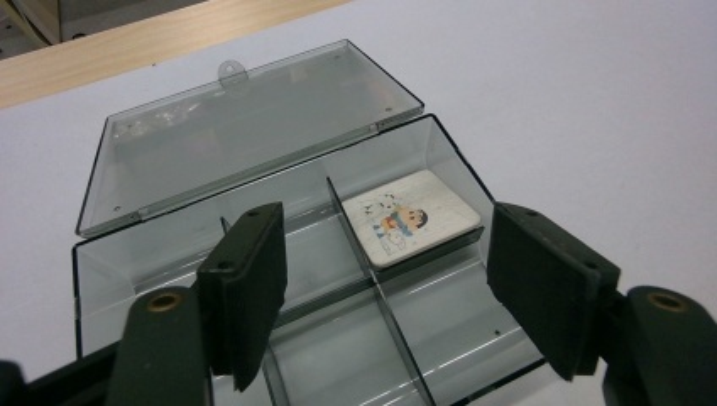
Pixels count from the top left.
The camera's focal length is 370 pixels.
Between the surface at (408, 330) and the surface at (570, 49), the one that comes first in depth is the surface at (408, 330).
The camera is separated from the surface at (88, 27) by 133.2 cm.
The distance separating the surface at (570, 49) and the surface at (408, 330) is roughly 24.9 cm.
Between the surface at (48, 212) and the surface at (178, 190), the one closer to the camera is the surface at (178, 190).
The actual distance between the surface at (692, 153) and the surface at (178, 190) is close to 31.0 cm.
Of the two, the surface at (181, 269) and the surface at (692, 153), the farther is the surface at (692, 153).
A string stretched from the surface at (181, 269) to the surface at (48, 212) would measure 10.3 cm.
